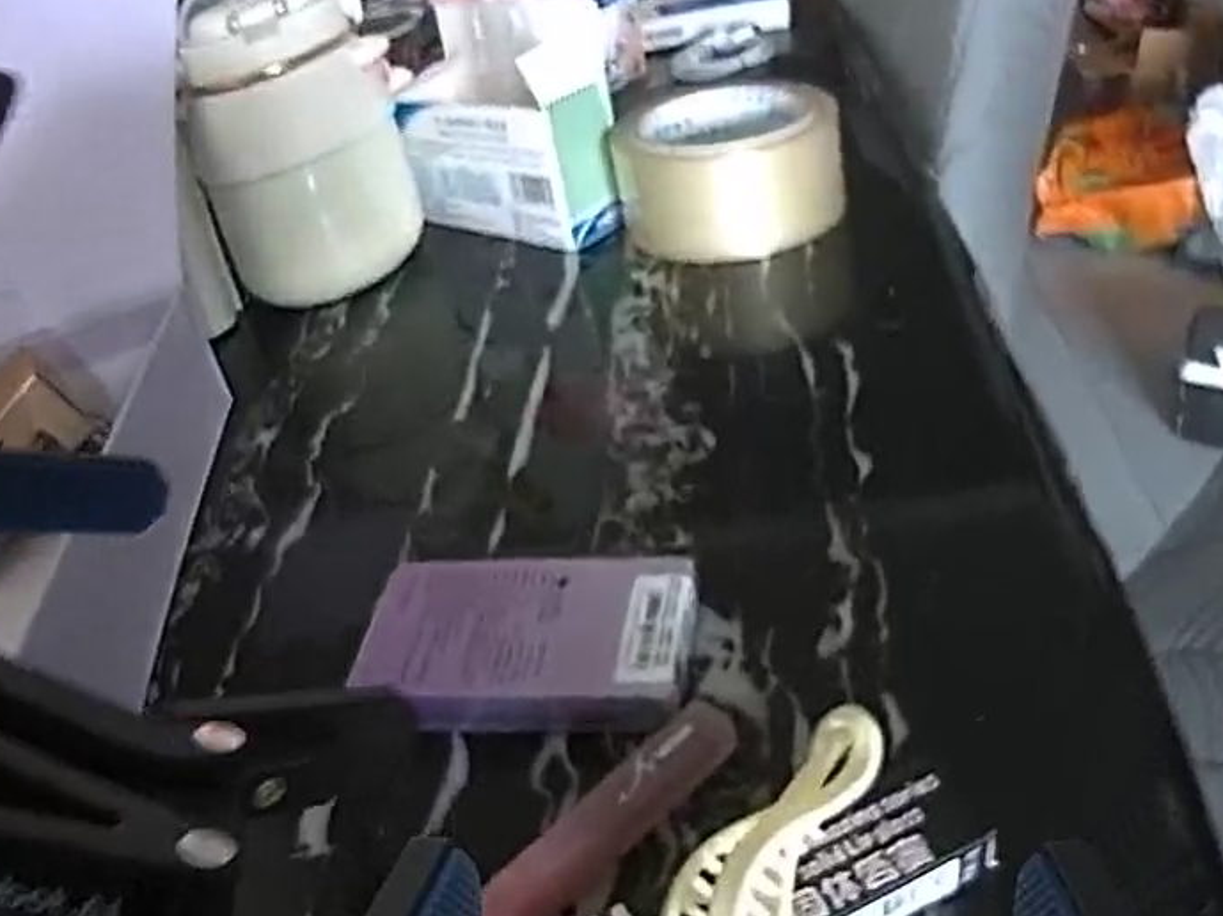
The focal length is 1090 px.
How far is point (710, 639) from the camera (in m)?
0.296
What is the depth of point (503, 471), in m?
0.365
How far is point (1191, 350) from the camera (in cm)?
139.3
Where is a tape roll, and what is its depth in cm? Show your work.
Pixel: (726, 171)
Endpoints: (622, 189), (842, 159)
Size in the image = √((842 − 622)² + (189 − 159)²) = 222 px
Physical size ≈ 9.6 cm
Distance = focal length × physical size / size in the image = 1090 × 9.6 / 222 = 47.1 cm
